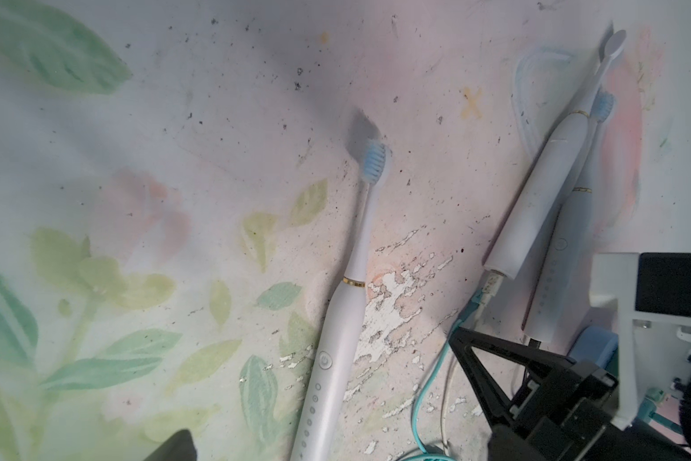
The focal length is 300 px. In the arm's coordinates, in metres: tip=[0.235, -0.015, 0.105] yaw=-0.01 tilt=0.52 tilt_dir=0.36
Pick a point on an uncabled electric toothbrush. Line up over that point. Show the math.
Uncabled electric toothbrush: at (346, 309)
Going straight down, the gripper lands at: (264, 312)
Error right in the image ~ 0.043 m
Error up in the image ~ -0.001 m
Image right, in the arm's axes = (cos(yaw), sin(yaw)) = (cos(-0.01), sin(-0.01)) = (1.000, -0.010)
Image up, in the arm's axes = (-sin(yaw), cos(yaw)) = (0.010, 1.000)
Move = error right * image right + error up * image up = 0.043 * (1.000, -0.010) + (-0.001) * (0.010, 1.000) = (0.043, -0.001) m
Target = tip + move = (0.235, -0.015) + (0.043, -0.001) = (0.278, -0.016) m
Length of the move = sqrt(0.043**2 + (-0.001)**2) = 0.043 m
Lined up already (within 0.02 m)? 0.043 >= 0.02, so no
